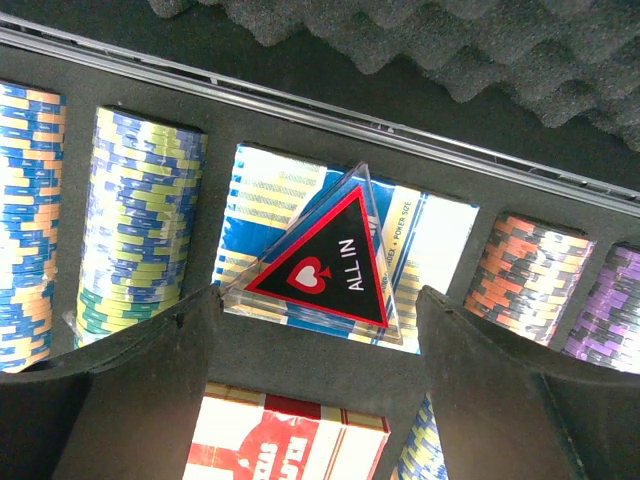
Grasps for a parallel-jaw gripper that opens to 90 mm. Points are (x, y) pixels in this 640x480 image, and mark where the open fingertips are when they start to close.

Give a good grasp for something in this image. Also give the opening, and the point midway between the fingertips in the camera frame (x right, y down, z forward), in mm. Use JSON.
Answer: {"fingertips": [[311, 346], [374, 131]], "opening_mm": 90, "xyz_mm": [8, 2, 152]}

